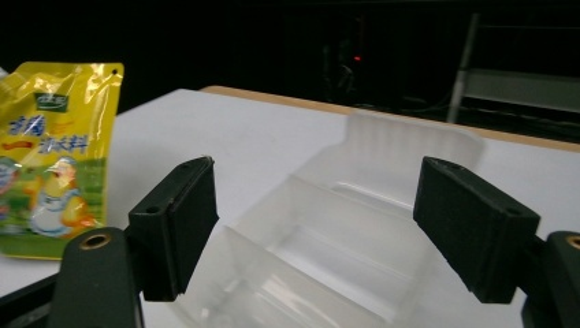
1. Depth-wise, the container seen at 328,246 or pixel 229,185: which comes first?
The container seen at 328,246
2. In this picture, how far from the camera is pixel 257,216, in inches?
Approximately 9.8in
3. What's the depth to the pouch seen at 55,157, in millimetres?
Approximately 287mm
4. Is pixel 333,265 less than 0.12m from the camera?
No
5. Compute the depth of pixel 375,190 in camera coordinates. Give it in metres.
Approximately 0.321m
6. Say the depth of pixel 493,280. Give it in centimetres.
Approximately 7.2cm
